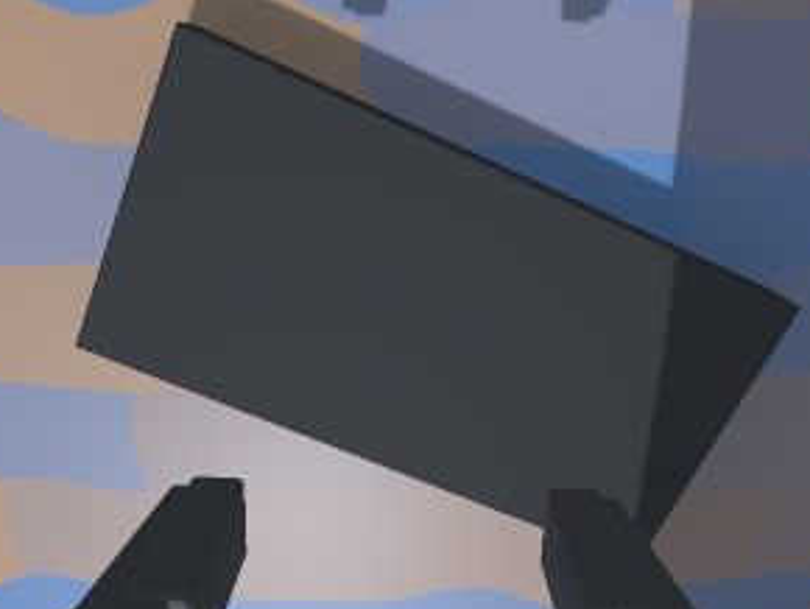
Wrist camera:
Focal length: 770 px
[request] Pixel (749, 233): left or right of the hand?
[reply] Right.
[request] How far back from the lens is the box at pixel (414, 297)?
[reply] 19.4 cm.
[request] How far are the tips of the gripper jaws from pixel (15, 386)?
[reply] 16.4 cm.
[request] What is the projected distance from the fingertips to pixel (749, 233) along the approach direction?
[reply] 11.7 cm.
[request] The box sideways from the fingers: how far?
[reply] Right 0.3 cm.
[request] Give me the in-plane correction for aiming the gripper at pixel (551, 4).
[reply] Right 3.7 cm and up 7.9 cm.
